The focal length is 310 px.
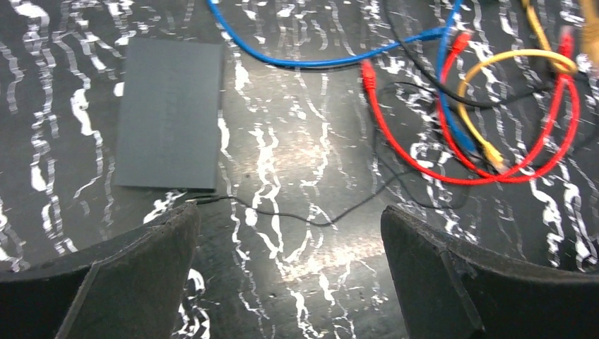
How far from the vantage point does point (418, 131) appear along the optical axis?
1.248ft

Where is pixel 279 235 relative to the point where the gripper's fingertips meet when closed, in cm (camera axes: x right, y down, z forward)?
(-1.4, 5.3, 19.4)

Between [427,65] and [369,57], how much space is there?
0.079 m

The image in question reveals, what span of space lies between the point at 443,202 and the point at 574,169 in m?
0.199

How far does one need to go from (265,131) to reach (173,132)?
100mm

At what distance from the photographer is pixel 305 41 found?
37.3 cm

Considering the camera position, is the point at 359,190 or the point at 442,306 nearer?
the point at 442,306

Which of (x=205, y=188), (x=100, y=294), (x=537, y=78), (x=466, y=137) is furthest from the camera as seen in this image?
(x=537, y=78)

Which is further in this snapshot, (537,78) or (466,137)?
(537,78)

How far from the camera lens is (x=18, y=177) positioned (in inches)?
12.36

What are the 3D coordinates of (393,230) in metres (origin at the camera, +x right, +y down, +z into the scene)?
(0.042, 0.025, 0.130)

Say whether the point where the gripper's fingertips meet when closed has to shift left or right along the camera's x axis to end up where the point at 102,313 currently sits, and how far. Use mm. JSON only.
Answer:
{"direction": "left", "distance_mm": 45}

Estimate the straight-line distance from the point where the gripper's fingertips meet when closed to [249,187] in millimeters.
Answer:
201

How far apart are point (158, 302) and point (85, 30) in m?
0.364

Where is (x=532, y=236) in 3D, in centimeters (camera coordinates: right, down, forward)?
(30.6, 8.2, 38.6)

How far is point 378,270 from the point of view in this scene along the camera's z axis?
1.164 ft

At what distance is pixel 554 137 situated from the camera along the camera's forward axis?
1.333ft

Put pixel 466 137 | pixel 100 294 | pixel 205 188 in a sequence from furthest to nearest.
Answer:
pixel 466 137, pixel 205 188, pixel 100 294

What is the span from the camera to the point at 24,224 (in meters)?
0.310

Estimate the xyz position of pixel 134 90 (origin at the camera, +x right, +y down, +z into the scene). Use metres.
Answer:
(-0.165, -0.085, 0.314)

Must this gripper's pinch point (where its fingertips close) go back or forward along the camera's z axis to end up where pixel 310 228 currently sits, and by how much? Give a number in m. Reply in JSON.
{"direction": "forward", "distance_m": 0.200}

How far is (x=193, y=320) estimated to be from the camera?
0.322 meters

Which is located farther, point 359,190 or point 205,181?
point 359,190

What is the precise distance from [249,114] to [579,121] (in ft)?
1.468

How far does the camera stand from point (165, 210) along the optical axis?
331mm

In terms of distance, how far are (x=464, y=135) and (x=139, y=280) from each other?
1.282ft

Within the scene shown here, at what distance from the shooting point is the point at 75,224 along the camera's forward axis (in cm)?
31.6
